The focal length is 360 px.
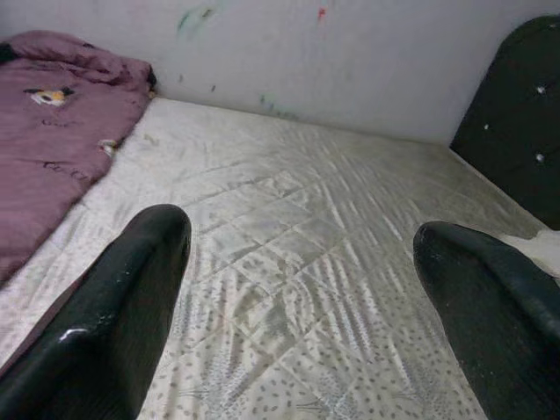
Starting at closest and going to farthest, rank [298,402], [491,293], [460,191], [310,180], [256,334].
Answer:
[491,293] < [298,402] < [256,334] < [310,180] < [460,191]

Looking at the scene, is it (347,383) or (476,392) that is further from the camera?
(347,383)

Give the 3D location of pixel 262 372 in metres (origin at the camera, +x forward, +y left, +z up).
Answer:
(0.491, 0.024, -0.225)

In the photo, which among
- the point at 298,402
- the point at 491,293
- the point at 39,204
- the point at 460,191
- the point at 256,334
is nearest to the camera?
the point at 491,293

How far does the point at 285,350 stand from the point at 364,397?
12.7 cm

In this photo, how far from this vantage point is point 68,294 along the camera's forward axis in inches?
2.52

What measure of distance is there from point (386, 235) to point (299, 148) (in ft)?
1.52

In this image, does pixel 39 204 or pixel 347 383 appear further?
pixel 39 204

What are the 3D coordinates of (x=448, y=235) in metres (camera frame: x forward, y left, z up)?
(0.086, -0.041, -0.006)

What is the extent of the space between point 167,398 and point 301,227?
0.45m

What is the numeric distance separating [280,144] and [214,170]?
0.32 meters

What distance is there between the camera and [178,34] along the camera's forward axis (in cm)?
120.8

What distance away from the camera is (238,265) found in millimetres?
657

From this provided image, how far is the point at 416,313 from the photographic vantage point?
65.3cm

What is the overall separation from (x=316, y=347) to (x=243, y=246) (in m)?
0.25

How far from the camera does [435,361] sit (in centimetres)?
57.0

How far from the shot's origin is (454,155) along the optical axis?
1478 mm

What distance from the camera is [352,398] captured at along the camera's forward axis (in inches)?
19.18

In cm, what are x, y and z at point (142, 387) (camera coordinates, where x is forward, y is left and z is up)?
(7.6, 2.9, -3.8)

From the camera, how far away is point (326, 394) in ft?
1.58

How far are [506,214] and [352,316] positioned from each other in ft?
2.59

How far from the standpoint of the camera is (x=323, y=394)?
1.585 feet
